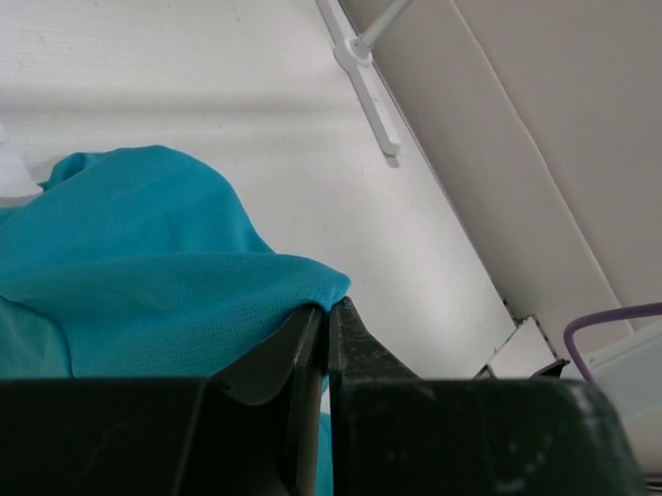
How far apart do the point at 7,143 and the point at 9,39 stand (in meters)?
0.116

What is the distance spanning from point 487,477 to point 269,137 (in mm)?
510

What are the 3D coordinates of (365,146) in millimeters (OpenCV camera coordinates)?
(50, -147, 633)

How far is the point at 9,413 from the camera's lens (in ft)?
0.108

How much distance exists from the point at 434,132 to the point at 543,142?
187 mm

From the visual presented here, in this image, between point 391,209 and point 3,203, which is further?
point 391,209

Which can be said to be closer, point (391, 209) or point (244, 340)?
point (244, 340)

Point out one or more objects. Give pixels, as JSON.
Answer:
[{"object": "fabric", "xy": [150, 249]}]

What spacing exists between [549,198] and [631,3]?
0.895ft

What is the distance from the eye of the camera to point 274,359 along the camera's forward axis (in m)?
0.089

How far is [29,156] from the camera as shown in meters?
0.333

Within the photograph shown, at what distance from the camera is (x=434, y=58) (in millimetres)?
745

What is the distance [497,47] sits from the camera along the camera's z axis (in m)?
0.676

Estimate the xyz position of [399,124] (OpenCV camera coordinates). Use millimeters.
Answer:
(114, -204, 728)

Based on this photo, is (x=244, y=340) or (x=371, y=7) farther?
(x=371, y=7)

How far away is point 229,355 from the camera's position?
137 millimetres

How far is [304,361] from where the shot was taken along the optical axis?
0.293 ft

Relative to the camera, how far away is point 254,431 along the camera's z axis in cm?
4.7
